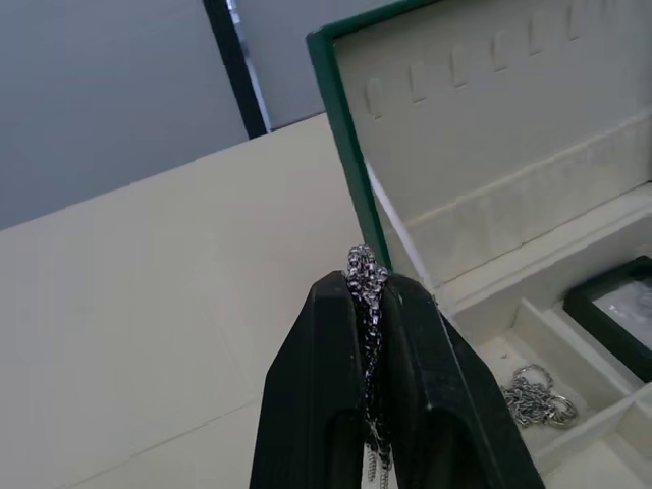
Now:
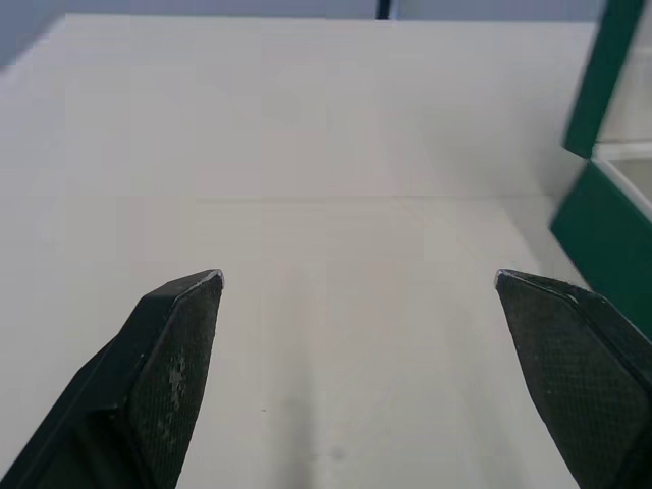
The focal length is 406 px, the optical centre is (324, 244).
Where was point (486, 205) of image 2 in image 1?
hidden
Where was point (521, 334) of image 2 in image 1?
on the gripper
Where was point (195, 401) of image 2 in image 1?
on the gripper
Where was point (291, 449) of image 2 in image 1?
out of view
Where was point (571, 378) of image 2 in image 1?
on the gripper
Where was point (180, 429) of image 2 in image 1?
on the gripper
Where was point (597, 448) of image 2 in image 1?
on the gripper
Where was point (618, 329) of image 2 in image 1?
on the gripper
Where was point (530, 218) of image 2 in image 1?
hidden
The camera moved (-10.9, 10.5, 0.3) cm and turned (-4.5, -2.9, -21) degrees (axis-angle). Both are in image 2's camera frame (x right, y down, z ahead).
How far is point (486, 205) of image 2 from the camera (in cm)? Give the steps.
Same point in image 1: hidden, so can't triangulate
Depth ≈ 30.1 cm
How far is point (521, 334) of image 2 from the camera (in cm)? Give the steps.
Same point in image 1: it moves with the camera, so can't triangulate
Depth ≈ 9.0 cm
